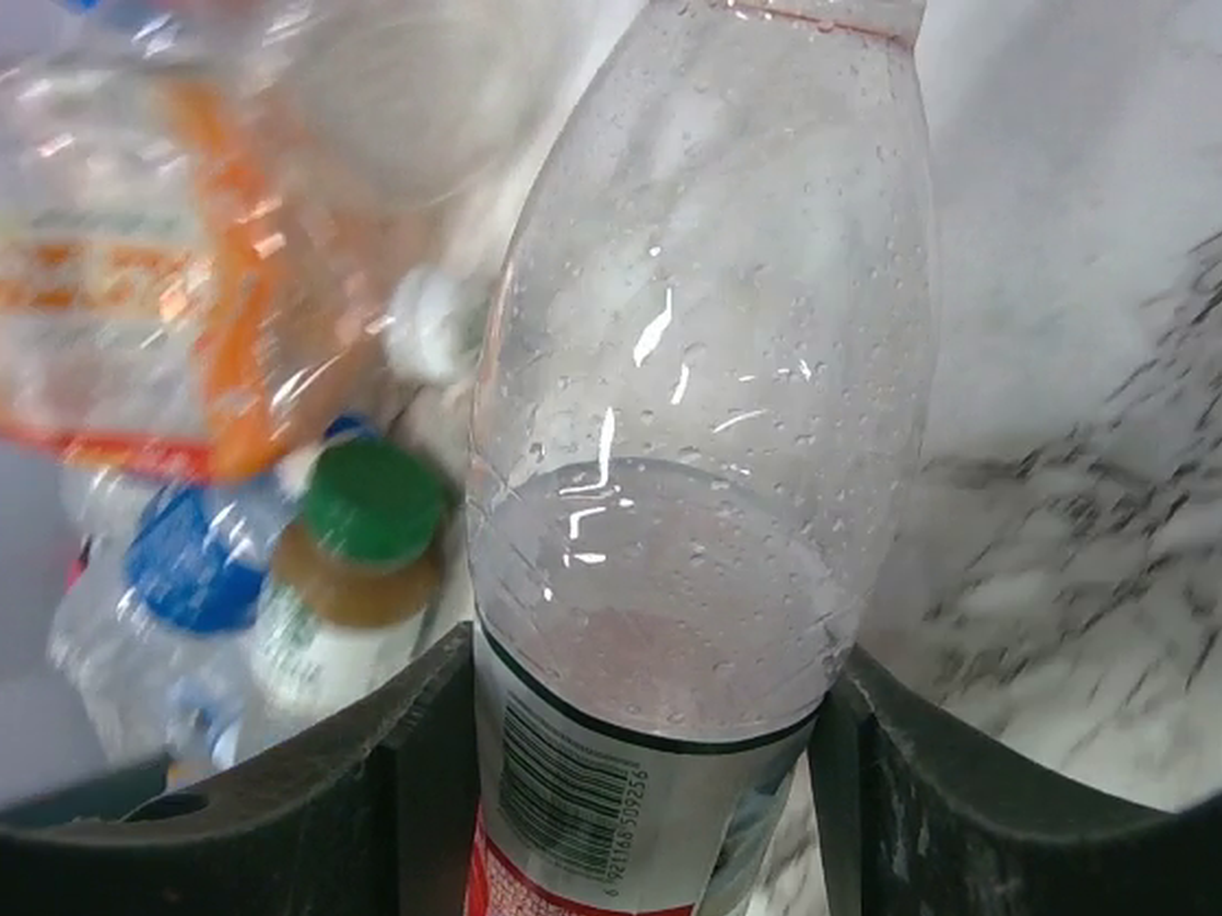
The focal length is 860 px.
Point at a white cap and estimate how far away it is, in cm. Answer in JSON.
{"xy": [425, 339], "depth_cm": 22.9}
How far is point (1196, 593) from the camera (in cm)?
14.2
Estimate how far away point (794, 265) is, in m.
0.10
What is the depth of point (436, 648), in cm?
13.2
